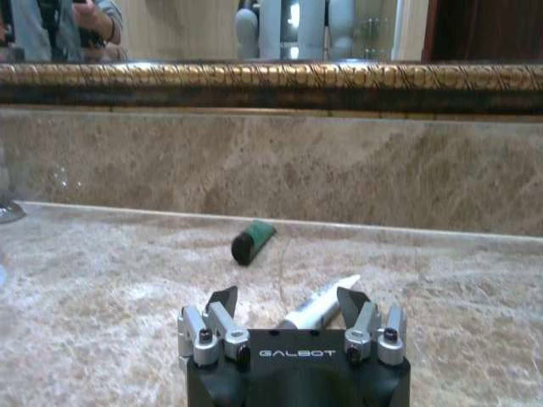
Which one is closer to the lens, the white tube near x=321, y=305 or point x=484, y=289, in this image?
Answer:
The white tube near x=321, y=305 is the nearer one.
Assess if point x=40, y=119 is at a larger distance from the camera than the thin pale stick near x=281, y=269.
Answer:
yes
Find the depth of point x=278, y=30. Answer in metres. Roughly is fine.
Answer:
Its depth is about 1.15 metres.
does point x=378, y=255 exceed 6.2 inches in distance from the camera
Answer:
yes
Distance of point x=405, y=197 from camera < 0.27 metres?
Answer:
no
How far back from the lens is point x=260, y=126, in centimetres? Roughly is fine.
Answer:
Looks like 42 centimetres.
